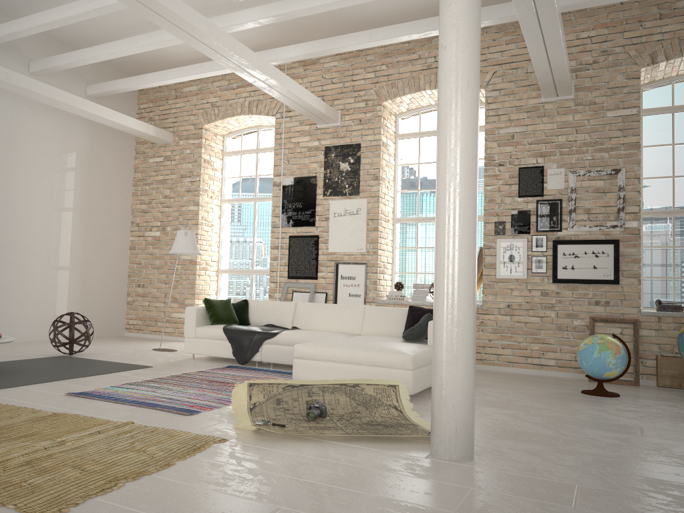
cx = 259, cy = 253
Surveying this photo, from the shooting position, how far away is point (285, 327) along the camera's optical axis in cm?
770

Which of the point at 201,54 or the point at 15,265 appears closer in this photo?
the point at 15,265

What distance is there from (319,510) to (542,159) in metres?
6.50

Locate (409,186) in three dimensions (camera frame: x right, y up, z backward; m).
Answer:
(2.30, 1.02, -9.12)

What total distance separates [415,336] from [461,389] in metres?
2.93

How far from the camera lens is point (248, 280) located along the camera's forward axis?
34.3 feet

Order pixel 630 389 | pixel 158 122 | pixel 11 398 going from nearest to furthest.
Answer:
pixel 11 398
pixel 630 389
pixel 158 122

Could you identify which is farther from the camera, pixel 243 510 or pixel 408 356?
pixel 408 356

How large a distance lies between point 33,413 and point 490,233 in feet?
19.9

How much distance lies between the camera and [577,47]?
7.46 m

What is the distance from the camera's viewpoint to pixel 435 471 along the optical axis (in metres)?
3.11

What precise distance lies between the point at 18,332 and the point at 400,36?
6.80m

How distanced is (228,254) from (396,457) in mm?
7586

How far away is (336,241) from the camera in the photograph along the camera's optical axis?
889cm

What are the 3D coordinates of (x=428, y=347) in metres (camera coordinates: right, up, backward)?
(1.61, -0.90, -5.70)

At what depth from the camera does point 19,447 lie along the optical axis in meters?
3.21

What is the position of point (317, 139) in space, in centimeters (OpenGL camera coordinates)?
(89, 176, -920)

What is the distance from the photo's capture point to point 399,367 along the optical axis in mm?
5084

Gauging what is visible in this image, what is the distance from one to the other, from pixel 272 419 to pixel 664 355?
5.19 metres

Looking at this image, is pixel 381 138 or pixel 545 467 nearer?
pixel 545 467

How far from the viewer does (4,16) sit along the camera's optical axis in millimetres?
8724

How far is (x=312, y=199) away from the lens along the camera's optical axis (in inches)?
360

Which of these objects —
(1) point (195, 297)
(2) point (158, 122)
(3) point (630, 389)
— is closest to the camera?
(3) point (630, 389)
